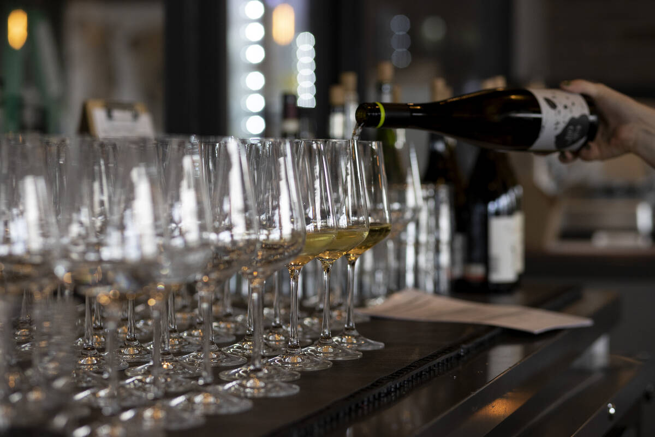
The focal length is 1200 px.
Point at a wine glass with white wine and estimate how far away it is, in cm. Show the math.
Location: (314, 240)
Edge pixels: (298, 370), (317, 140)
Size in the image = sqrt((317 - 298)^2 + (370 - 140)^2) = 231 px
Real size: about 21.5 cm
Depth = focal length * real size / size in the image = 1200 * 21.5 / 231 = 111.7 cm
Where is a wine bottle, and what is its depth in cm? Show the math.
Location: (497, 118)
Edge pixels: (356, 114), (597, 122)
Size in the image = sqrt((597 - 356)^2 + (122 - 114)^2) = 241 px
Real size: about 29.2 cm
Depth = focal length * real size / size in the image = 1200 * 29.2 / 241 = 145.4 cm
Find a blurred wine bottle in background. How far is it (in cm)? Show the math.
Location: (442, 207)
Edge pixels: (441, 77), (445, 291)
Size in the image = sqrt((445 - 441)^2 + (291 - 77)^2) = 214 px
Real size: about 30.3 cm
Depth = focal length * real size / size in the image = 1200 * 30.3 / 214 = 169.9 cm
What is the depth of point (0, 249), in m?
0.92
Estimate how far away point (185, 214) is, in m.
0.94
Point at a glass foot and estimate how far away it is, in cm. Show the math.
Location: (162, 418)
Edge pixels: (119, 415), (204, 420)
Size in the image = sqrt((204 - 119)^2 + (420 - 415)^2) = 85 px
Real size: about 6.5 cm
Depth = focal length * real size / size in the image = 1200 * 6.5 / 85 = 91.8 cm
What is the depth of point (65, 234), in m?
0.92
